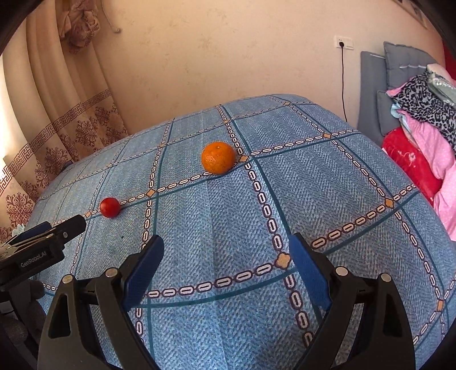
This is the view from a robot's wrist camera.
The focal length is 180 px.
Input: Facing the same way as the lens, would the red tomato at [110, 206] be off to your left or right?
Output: left
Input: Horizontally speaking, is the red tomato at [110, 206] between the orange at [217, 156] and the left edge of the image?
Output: yes
